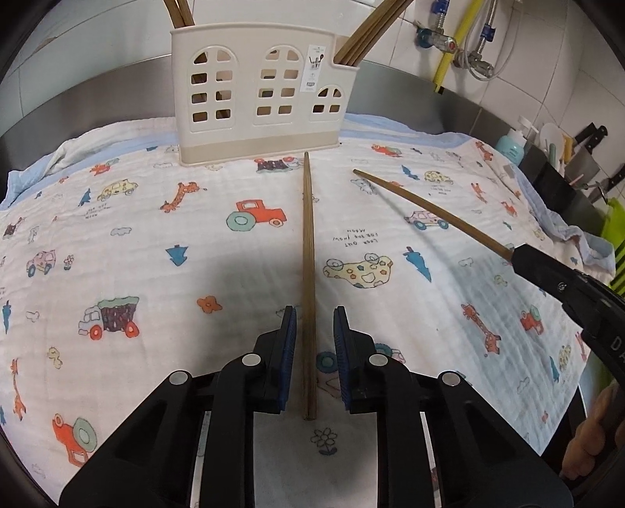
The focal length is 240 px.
1. is pixel (269, 265) further away than 10cm from cam
A. No
B. Yes
B
2. Camera distance of pixel (486, 149)?
A. 257.7cm
B. 135.9cm
C. 37.8cm
D. 71.6cm
C
3. If you stretched a string from pixel (269, 265) straight to pixel (486, 149), how long would it be?
A. 33.4cm
B. 76.2cm
C. 50.5cm
C
4. As seen in the photo, which lies farther from the camera: pixel (444, 158) or pixel (171, 204)?
A. pixel (171, 204)
B. pixel (444, 158)
B
5. Please tell me the depth of pixel (175, 172) as seen from the camera.
A. 12.8cm
B. 20.0cm
B
6. distance camera pixel (263, 188)
A. 32.6cm
B. 12.6cm
C. 7.8cm
D. 20.2cm
D
7. How far does the camera sit from pixel (291, 185)?
A. 21.2cm
B. 66.8cm
C. 12.0cm
D. 37.7cm
A
